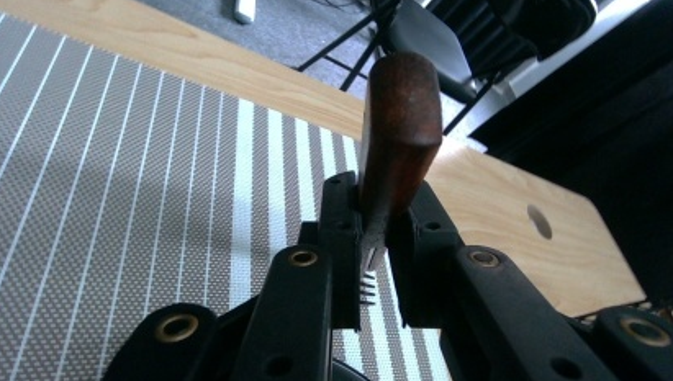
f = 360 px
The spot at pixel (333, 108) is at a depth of 12.3 in.
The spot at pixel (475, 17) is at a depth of 78.2 in.
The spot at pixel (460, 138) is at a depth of 68.6 in.
